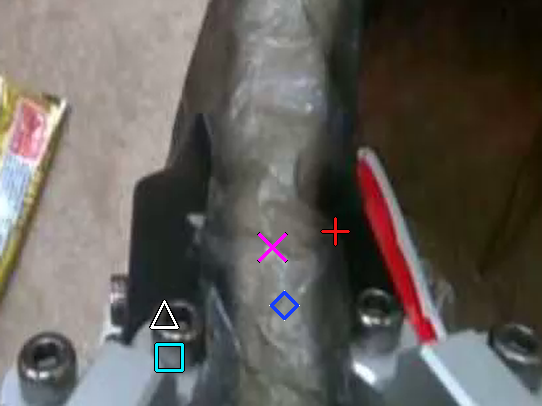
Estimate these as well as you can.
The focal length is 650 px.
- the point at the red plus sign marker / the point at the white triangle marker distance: 1.2 inches.
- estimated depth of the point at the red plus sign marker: 4.5 inches.
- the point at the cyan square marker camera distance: 4.0 inches.
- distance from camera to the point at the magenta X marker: 4.2 inches.
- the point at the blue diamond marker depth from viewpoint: 4.1 inches.
